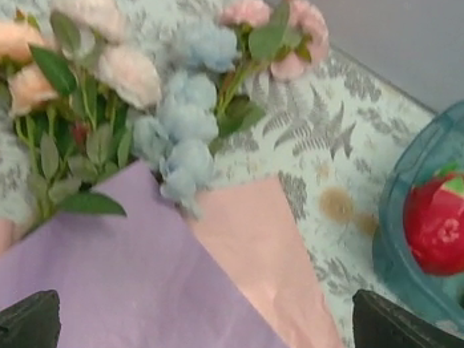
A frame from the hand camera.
With the camera turning rightward, would whatever is at the centre of the current view leave the shot earlier or later than the red fruit at (452,222)? -> earlier
From the camera's view, which side of the gripper is the red fruit at (452,222) on, left or right? -> right
